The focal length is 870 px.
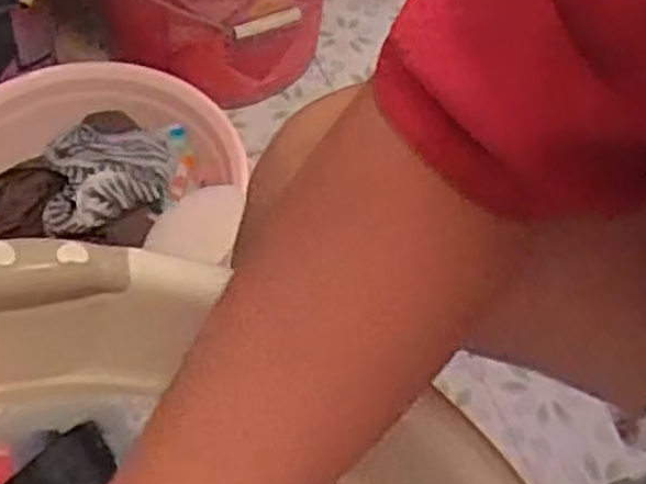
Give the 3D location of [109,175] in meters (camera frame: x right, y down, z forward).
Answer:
(-0.206, -0.064, 0.816)

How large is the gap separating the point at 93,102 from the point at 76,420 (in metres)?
0.553

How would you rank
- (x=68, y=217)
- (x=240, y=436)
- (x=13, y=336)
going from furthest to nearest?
(x=68, y=217)
(x=13, y=336)
(x=240, y=436)

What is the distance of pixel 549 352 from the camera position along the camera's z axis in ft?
1.422

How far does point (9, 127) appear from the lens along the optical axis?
2.929 ft

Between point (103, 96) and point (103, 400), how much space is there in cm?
55.8

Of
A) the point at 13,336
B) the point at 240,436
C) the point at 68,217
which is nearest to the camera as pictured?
the point at 240,436

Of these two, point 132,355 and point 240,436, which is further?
point 132,355

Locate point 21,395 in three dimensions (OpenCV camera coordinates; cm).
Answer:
(-15.6, 7.9, 44.5)

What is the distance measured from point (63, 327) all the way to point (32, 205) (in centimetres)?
45.2

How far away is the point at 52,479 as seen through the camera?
16.38 inches

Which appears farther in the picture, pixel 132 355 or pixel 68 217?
pixel 68 217

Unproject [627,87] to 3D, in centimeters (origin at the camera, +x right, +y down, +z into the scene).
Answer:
(8.0, -4.1, 23.5)

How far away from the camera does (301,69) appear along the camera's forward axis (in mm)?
1047

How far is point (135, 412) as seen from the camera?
44.4 centimetres

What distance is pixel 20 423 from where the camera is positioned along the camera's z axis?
45.2cm

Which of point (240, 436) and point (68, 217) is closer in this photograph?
point (240, 436)

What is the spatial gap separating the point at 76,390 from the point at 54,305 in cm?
6.8

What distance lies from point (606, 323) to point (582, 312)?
0.038ft

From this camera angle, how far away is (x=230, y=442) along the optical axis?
0.273m

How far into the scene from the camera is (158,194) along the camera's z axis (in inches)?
33.68

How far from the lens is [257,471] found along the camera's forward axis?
276 millimetres

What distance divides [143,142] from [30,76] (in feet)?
0.566
